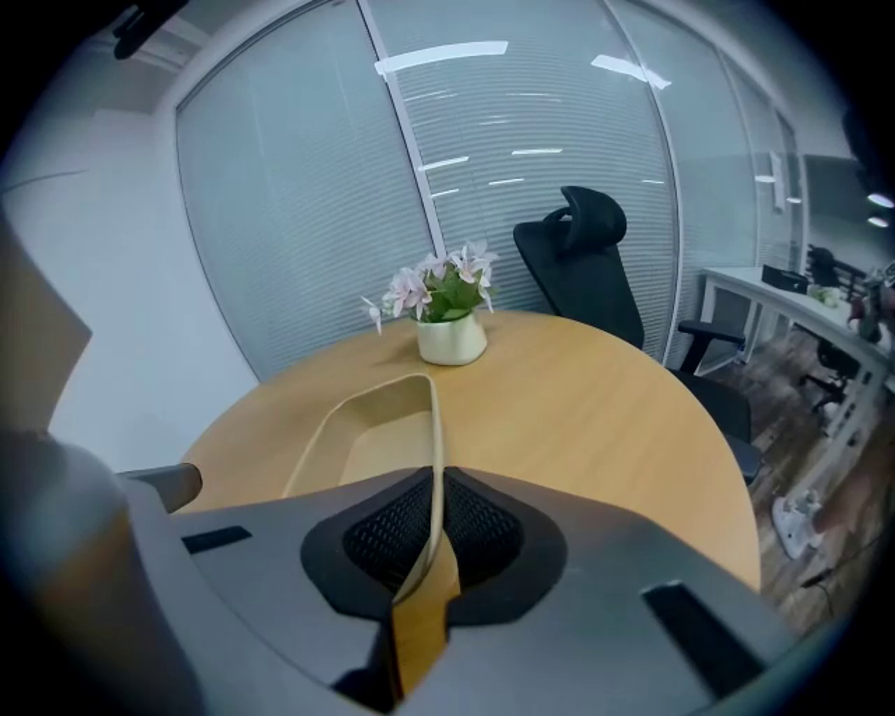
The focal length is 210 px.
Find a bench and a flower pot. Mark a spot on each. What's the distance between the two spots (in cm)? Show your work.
Bench: at (602, 406), depth ≈ 19.8 cm
Flower pot: at (450, 336), depth ≈ 33.0 cm
Difference across the image ≈ 18.5 cm
Depth difference = 33.0 - 19.8 = 13.2 cm
Distance = √(difference across the image² + depth difference²) = √(18.5² + 13.2²) = 22.7 cm
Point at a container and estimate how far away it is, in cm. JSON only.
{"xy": [367, 445], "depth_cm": 17.3}
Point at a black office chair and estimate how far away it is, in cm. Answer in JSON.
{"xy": [588, 259], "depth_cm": 50.2}
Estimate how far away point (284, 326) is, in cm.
76.0
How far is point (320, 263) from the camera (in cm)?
65.2
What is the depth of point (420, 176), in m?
0.53
